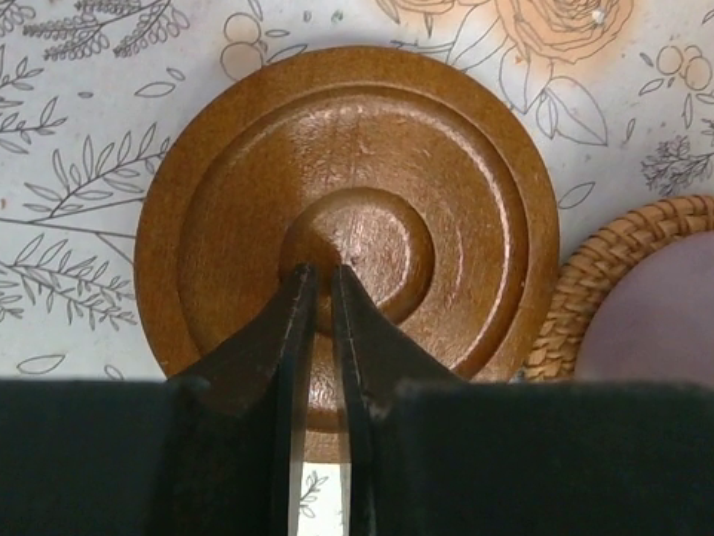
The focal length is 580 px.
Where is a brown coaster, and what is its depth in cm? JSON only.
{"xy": [371, 159], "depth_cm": 14.4}
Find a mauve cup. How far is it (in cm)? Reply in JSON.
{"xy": [708, 314], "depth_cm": 12.7}
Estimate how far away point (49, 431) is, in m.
0.032
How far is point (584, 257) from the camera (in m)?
0.161
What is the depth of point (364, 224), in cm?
14.9
